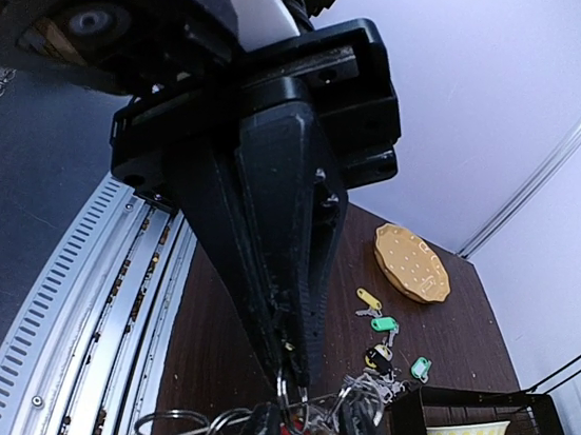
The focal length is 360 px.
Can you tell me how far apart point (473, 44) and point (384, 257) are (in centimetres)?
46.4

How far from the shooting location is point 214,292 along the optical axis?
427mm

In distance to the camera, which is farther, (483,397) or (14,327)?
(483,397)

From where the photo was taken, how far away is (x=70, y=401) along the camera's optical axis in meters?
0.250

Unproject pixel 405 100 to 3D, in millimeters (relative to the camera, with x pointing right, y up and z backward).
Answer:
(234, 241, -682)

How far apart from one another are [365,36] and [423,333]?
0.574 meters

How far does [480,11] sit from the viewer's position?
0.545 m

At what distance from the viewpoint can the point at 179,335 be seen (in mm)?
363

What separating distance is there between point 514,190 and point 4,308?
1.028 meters

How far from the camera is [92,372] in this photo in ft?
0.925

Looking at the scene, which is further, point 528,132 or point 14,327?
point 528,132

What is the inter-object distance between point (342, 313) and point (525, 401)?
398mm

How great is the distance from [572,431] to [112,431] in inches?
29.58

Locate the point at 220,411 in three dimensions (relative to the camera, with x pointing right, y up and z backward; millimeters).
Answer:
(-72, -196, -322)

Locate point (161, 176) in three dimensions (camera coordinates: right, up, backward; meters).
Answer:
(-0.045, 0.014, -0.118)

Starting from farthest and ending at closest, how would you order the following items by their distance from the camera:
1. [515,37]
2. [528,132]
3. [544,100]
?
[528,132], [544,100], [515,37]

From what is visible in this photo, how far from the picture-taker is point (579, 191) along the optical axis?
0.645 m

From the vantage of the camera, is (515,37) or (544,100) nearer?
(515,37)

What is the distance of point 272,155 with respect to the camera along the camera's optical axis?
0.303 feet

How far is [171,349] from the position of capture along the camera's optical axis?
34.6 centimetres

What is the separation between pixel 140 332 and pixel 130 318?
1.9 centimetres

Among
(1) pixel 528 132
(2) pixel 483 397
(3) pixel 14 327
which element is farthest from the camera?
(1) pixel 528 132

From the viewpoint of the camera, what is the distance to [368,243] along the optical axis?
676 mm
